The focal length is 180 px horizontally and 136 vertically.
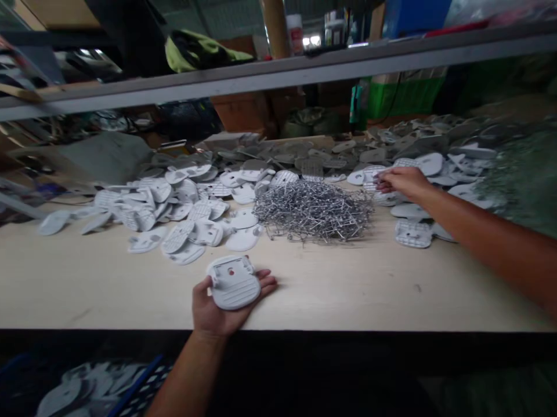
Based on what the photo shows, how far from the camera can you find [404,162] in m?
0.552

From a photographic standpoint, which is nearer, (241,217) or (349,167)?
(241,217)

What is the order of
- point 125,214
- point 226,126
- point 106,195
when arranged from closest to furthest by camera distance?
point 125,214 → point 106,195 → point 226,126

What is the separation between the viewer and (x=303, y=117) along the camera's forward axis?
2.216 metres

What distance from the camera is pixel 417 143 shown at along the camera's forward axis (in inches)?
24.68

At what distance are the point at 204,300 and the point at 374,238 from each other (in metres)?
0.404

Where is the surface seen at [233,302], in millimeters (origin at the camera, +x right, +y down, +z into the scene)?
(-79, 228, 347)

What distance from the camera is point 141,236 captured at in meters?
0.629

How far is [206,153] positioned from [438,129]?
1.010 metres

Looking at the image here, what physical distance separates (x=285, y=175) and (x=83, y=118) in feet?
2.551

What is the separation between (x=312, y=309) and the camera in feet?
1.175

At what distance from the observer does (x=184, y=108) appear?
133.11 inches

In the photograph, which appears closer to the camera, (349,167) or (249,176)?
(249,176)

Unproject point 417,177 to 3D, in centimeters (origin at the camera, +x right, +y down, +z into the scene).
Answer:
(29.2, -8.8, 35.5)

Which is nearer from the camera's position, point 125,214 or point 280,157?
point 125,214

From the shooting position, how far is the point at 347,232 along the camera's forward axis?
1.428ft

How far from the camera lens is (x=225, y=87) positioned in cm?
36.8

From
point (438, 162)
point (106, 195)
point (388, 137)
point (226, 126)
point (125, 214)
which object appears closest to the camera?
point (438, 162)

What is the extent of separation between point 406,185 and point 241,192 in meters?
0.511

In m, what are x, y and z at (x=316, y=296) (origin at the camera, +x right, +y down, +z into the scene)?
(0.080, 0.243, 0.376)

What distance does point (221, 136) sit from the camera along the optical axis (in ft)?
3.577

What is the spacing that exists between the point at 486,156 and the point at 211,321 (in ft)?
2.885

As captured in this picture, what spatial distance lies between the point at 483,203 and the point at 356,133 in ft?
2.773
